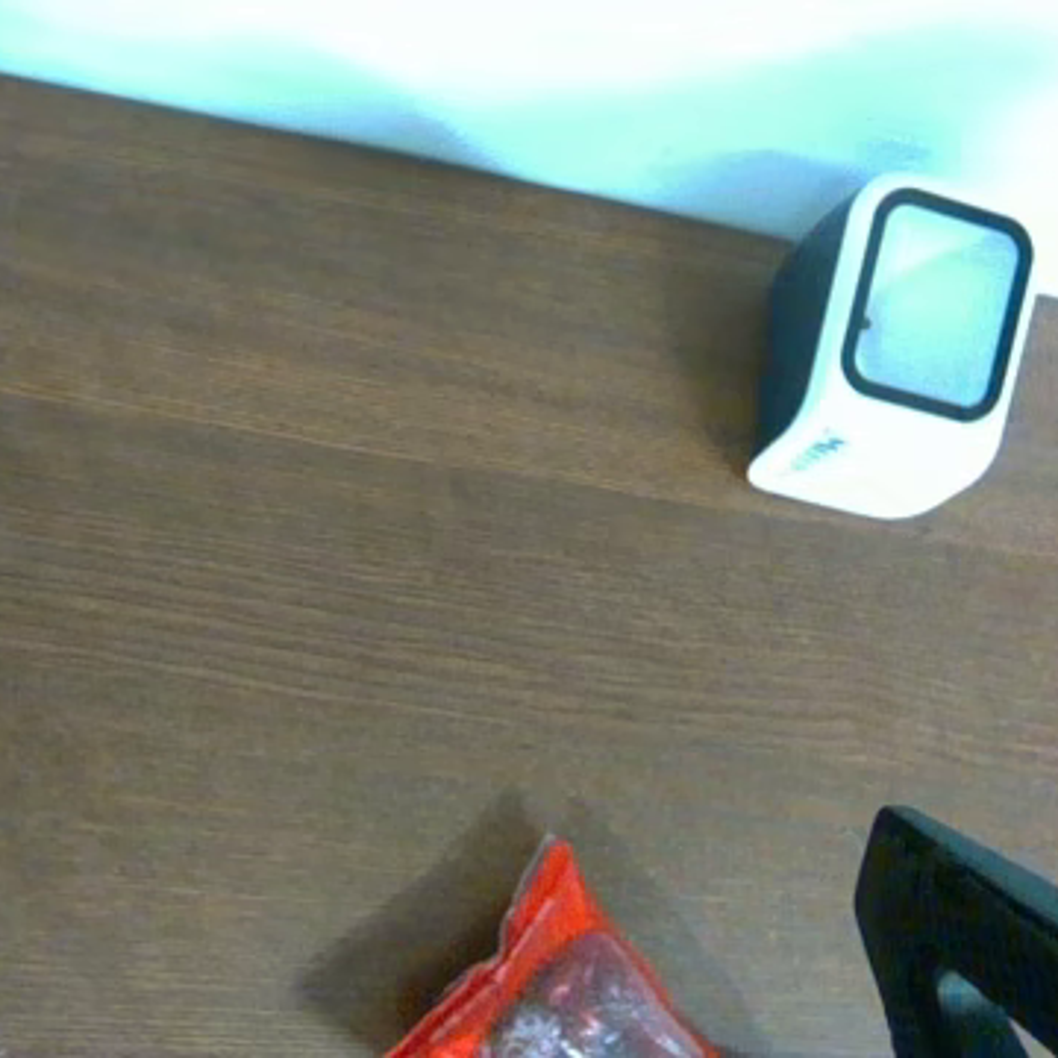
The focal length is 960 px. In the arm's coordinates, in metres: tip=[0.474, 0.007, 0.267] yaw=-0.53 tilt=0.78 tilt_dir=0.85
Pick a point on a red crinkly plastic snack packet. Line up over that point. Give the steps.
Red crinkly plastic snack packet: pixel (562, 1000)
Where the gripper would land: (256, 837)
Offset right in the image ≈ 0.106 m
Offset up in the image ≈ -0.053 m
Image right, in the arm's axes = (cos(yaw), sin(yaw)) = (cos(-0.53), sin(-0.53)) = (0.863, -0.506)
Image up, in the arm's axes = (-sin(yaw), cos(yaw)) = (0.506, 0.863)
Move = offset right * image right + offset up * image up = 0.106 * (0.863, -0.506) + (-0.053) * (0.506, 0.863) = (0.065, -0.099) m
Goal = tip + move = (0.474, 0.007) + (0.065, -0.099) = (0.539, -0.092) m
Length of the move = sqrt(0.065^2 + (-0.099)^2) = 0.118 m
Lined up to begin with (within 0.02 m)? 0.118 >= 0.02, so no
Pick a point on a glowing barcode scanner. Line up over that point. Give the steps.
Glowing barcode scanner: pixel (903, 295)
Where the gripper would land: (256, 837)
Offset right in the image ≈ 0.243 m
Offset up in the image ≈ 0.212 m
Image right, in the arm's axes = (cos(yaw), sin(yaw)) = (cos(-0.53), sin(-0.53)) = (0.863, -0.506)
Image up, in the arm's axes = (-sin(yaw), cos(yaw)) = (0.506, 0.863)
Move = offset right * image right + offset up * image up = 0.243 * (0.863, -0.506) + 0.212 * (0.506, 0.863) = (0.317, 0.060) m
Goal = tip + move = (0.474, 0.007) + (0.317, 0.060) = (0.791, 0.067) m
Length of the move = sqrt(0.317^2 + 0.060^2) = 0.323 m
Lined up to begin with (within 0.02 m)? 0.323 >= 0.02, so no
